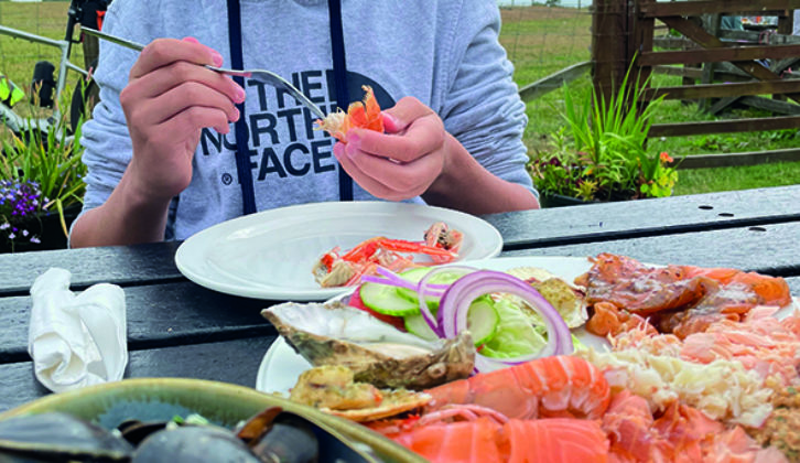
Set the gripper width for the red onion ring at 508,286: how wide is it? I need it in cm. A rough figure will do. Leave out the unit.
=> 7
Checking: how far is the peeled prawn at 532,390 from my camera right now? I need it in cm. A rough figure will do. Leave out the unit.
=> 48
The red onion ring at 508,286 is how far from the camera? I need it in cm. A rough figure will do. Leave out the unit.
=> 55
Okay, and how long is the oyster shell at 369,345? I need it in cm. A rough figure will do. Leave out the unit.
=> 10
